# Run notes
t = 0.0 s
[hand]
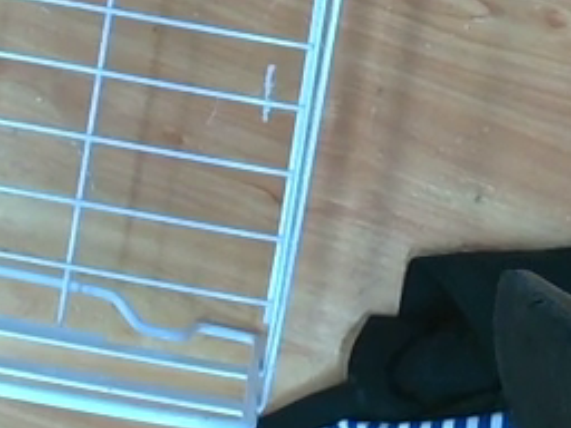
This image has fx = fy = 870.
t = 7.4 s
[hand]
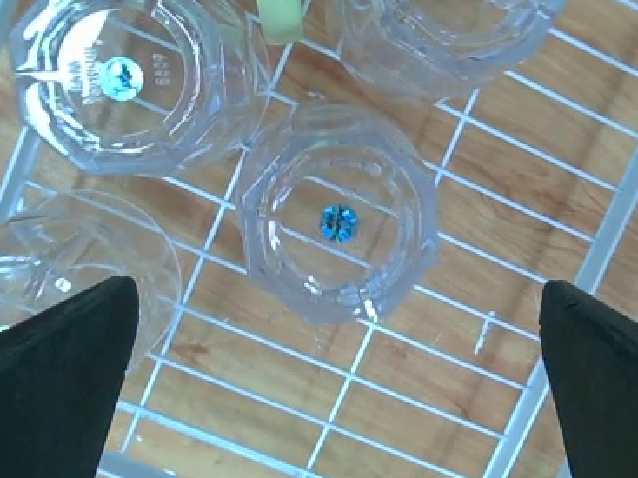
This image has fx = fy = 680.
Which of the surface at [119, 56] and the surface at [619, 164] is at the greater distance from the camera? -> surface at [619, 164]
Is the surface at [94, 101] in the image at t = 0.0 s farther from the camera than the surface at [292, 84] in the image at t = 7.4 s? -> Yes
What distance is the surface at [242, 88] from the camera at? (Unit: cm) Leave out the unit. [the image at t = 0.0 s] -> 39.5
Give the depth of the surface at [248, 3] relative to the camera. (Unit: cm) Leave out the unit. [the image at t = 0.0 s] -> 39.2
